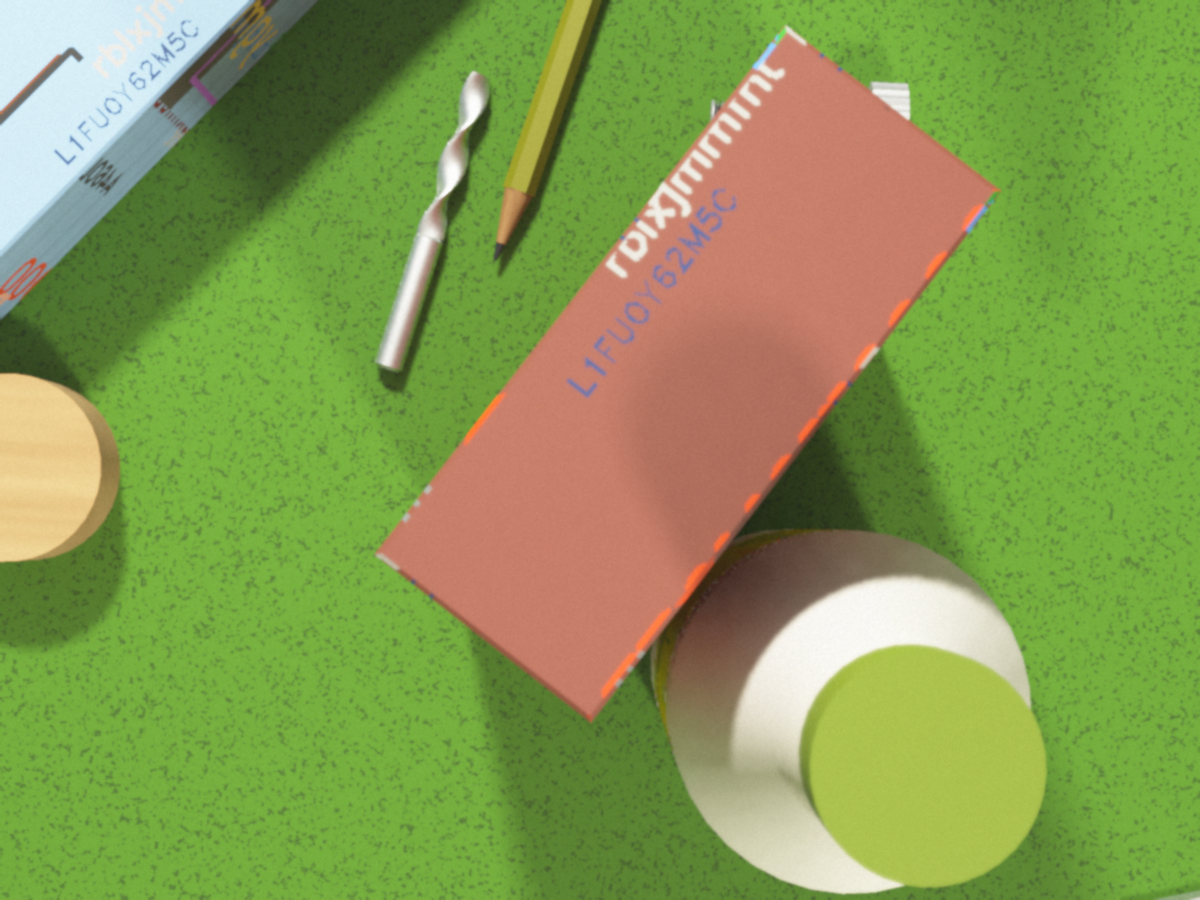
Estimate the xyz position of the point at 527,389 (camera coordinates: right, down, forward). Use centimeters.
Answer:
(-1.1, -0.9, 35.2)

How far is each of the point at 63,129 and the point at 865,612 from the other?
223 mm

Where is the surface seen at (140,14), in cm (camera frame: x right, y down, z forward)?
(-9.6, -9.1, 49.6)

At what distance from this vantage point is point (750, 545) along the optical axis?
0.449 meters

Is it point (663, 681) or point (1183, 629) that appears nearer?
point (663, 681)

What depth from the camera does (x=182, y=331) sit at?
53.5 centimetres

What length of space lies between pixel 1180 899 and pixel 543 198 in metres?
0.211

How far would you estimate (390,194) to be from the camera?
1.758 ft

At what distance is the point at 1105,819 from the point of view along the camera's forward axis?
0.532m

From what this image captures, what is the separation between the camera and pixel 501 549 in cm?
35.2

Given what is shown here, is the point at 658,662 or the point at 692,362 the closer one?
the point at 692,362

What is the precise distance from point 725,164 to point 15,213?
0.654ft

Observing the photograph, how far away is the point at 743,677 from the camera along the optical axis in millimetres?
369

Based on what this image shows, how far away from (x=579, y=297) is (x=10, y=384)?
20.3 cm

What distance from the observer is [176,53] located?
19.54 inches

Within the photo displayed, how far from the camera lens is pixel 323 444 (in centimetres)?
53.4
